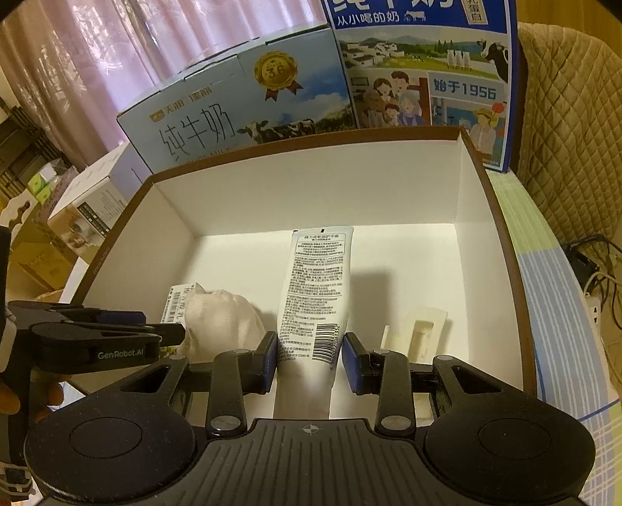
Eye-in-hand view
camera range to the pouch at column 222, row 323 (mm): 231
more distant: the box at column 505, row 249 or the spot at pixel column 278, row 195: spot at pixel column 278, row 195
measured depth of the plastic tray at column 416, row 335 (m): 0.211
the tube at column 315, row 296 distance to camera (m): 0.154
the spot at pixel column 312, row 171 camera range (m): 0.264
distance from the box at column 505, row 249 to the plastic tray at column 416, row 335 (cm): 10.4
